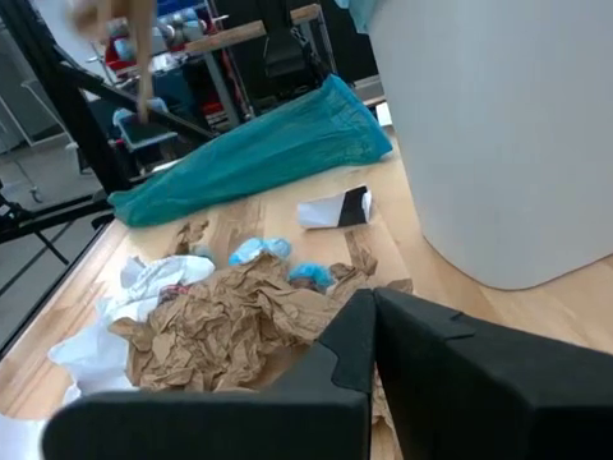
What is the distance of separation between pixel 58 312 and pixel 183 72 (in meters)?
2.408

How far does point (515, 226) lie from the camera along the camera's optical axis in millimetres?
250

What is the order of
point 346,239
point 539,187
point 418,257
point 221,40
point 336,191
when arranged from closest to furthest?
point 539,187 → point 418,257 → point 346,239 → point 336,191 → point 221,40

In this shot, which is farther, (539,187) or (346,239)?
(346,239)

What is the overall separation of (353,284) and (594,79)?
0.634 ft

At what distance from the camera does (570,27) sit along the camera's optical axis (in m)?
0.189

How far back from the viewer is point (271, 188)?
1.986ft

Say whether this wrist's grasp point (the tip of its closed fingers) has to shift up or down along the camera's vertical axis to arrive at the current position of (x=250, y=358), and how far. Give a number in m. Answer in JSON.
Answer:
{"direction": "down", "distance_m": 0.067}

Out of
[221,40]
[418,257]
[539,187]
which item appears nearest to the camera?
[539,187]

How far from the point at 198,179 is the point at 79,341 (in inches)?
12.68

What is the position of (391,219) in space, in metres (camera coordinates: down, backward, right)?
(-0.011, -0.435, 0.091)

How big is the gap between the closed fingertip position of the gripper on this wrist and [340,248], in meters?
0.308

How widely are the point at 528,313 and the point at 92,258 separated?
1.802 feet

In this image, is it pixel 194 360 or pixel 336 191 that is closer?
pixel 194 360

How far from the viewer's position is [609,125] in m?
0.225

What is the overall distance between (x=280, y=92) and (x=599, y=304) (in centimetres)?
55.0

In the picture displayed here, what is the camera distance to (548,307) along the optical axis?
269mm

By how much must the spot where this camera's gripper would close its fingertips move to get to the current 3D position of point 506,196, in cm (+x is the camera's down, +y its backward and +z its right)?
(-3.9, -13.0, 10.2)

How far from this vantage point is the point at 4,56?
12.842 feet

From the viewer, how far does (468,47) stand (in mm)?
198

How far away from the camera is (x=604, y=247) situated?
278 mm

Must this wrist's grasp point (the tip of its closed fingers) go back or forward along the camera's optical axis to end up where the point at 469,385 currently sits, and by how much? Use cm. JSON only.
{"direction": "back", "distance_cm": 5.3}

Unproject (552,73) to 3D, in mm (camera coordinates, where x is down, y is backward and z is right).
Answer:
(-79, -199, 124)

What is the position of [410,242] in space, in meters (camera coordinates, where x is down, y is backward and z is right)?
(0.012, -0.387, 0.099)

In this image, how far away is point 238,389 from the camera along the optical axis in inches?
10.78

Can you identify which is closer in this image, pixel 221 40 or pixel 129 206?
pixel 129 206

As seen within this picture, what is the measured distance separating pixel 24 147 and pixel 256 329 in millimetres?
4882
